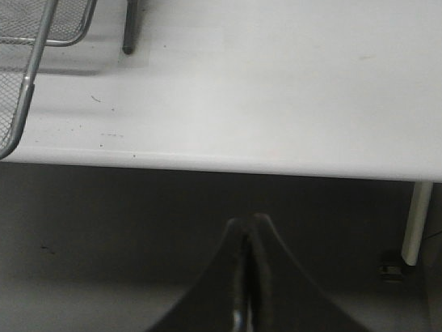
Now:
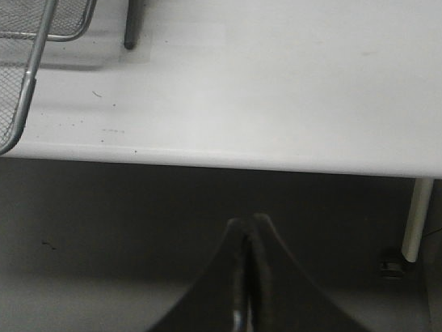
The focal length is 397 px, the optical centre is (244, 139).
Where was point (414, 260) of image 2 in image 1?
[413, 263]
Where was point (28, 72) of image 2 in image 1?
[27, 77]
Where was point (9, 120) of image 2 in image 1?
[7, 125]
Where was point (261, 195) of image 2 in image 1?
[260, 199]
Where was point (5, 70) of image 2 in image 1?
[4, 75]
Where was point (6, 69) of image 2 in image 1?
[4, 74]
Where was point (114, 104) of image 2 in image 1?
[113, 109]
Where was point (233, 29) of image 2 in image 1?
[231, 33]
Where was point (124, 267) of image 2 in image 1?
[123, 272]
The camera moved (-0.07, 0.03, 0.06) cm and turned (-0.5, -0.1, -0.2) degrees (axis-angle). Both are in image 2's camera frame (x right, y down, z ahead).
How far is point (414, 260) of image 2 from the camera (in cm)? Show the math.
Same point in image 1: (413, 263)
Lens distortion: small
With the camera's turn undone = (413, 263) rotated by (0.5, 0.1, 0.2) degrees = (413, 260)
Shift in x = 413 − 414 = -1 px, too small to triangulate
Estimated depth ≈ 99.1 cm
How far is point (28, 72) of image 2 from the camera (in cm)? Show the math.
Same point in image 1: (27, 77)
Lens distortion: small
With the camera's turn undone = (27, 77) rotated by (0.5, 0.1, 0.2) degrees = (28, 73)
Shift in y = 73 − 72 = 1 px, too small to triangulate
Estimated depth ≈ 24.8 cm
